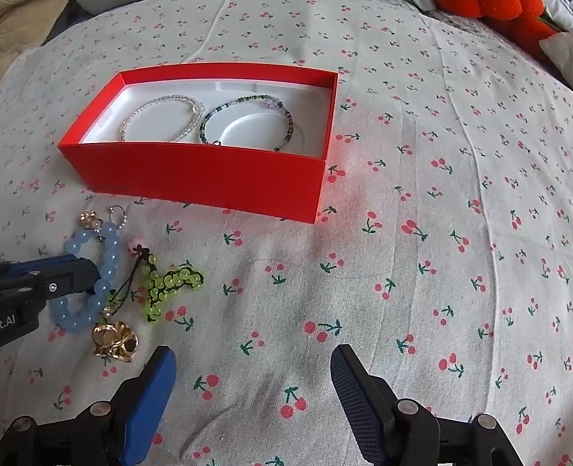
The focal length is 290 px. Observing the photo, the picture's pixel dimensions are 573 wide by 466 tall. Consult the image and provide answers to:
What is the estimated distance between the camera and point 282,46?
0.28m

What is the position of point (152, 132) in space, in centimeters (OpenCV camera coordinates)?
(-8.9, -7.2, 17.8)

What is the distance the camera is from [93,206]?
0.18 metres

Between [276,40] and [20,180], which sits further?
[276,40]

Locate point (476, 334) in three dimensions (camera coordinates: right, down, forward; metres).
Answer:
(0.116, 0.055, 0.140)

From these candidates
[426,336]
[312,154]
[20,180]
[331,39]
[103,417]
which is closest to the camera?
[103,417]

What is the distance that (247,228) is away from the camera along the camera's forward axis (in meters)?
0.17

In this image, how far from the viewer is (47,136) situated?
0.23 meters

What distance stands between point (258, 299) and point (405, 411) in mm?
99

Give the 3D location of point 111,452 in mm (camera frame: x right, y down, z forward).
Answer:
(-43, 54, 47)

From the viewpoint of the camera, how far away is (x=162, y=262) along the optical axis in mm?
163

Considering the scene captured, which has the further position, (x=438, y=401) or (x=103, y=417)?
(x=438, y=401)

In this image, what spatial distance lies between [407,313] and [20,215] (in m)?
0.31

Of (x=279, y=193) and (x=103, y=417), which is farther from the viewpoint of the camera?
(x=279, y=193)

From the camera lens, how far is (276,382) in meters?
0.13

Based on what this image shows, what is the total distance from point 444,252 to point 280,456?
0.15 m

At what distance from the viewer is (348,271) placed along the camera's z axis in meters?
0.16

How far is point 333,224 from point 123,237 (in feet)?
0.45

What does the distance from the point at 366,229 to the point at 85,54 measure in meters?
0.48

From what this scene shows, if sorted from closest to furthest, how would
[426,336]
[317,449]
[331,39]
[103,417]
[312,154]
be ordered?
[103,417]
[317,449]
[426,336]
[312,154]
[331,39]

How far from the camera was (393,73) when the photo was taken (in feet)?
0.90

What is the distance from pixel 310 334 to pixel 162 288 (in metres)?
0.09

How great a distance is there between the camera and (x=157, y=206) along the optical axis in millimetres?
184
